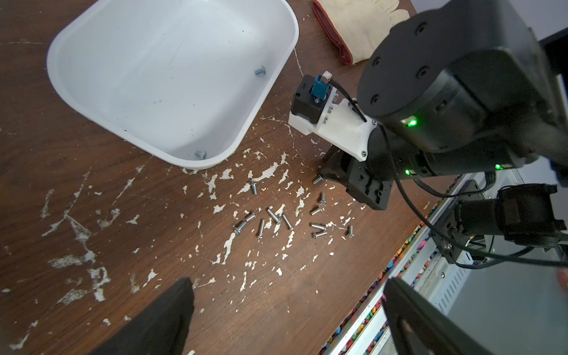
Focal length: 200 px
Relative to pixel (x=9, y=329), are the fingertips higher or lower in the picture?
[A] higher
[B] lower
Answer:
A
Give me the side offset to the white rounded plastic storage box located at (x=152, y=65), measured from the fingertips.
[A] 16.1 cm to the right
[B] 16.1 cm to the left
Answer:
B
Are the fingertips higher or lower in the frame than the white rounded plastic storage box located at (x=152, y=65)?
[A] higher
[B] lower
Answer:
B
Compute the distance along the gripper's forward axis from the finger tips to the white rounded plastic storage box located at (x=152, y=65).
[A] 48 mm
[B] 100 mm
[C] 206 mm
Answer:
C
